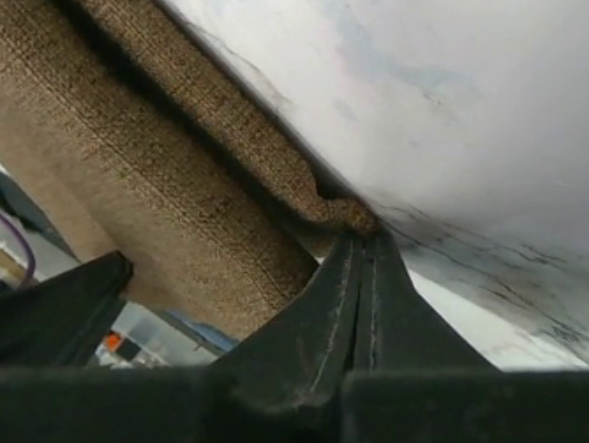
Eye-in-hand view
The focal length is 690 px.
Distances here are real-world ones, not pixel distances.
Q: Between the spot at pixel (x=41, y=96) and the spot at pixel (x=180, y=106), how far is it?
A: 0.026 metres
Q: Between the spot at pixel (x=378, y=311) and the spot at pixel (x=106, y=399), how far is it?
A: 0.068 metres
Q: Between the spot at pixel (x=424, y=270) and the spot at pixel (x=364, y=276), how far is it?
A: 0.034 metres
